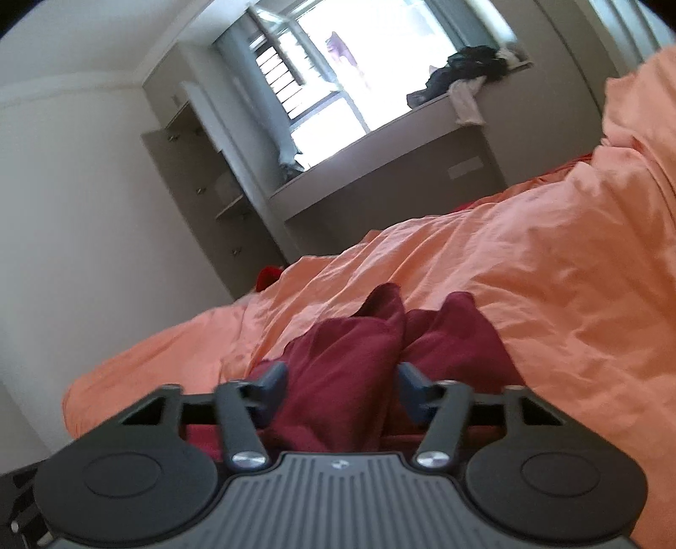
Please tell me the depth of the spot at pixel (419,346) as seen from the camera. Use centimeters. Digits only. 17.0
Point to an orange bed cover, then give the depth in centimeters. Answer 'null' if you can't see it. (528,275), 24.9cm
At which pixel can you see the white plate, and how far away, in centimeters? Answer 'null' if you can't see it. null
